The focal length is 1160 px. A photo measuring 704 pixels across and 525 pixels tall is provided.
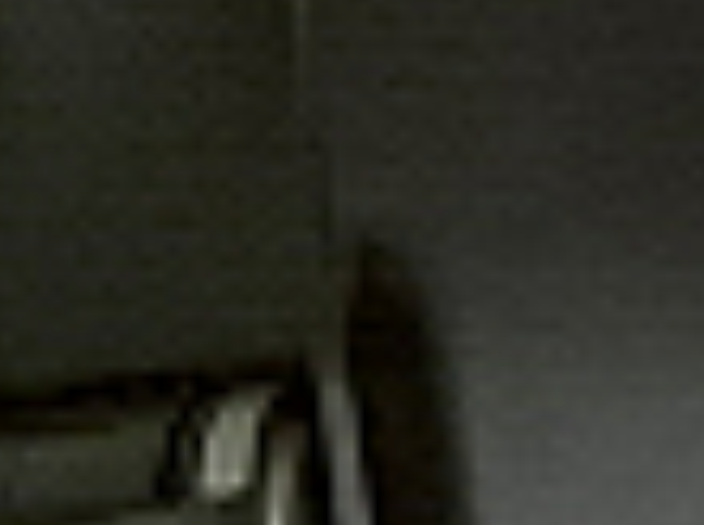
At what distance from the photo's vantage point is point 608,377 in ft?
1.33

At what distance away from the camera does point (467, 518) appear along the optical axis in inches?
15.74

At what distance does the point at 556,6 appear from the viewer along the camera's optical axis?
0.42 metres

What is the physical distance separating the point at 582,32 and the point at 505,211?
0.218 ft

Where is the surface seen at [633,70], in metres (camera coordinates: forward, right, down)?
(0.418, 0.091, -0.064)

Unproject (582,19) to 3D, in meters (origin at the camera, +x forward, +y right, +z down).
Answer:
(0.422, 0.076, -0.083)

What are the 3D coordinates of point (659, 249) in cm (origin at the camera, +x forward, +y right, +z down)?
(40.9, 9.7, -0.4)

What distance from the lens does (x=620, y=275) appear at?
40.9 centimetres

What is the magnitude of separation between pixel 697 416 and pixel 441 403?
7.8 centimetres

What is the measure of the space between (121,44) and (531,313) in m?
0.22

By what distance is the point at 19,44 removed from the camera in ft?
1.73

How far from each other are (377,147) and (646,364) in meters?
0.12

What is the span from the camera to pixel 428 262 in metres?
0.42

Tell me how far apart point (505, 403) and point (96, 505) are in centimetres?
14.3

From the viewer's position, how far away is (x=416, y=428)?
40.6 cm

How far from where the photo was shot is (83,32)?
1.697ft

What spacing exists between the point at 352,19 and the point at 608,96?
0.301 feet

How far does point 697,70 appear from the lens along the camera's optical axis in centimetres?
41.4
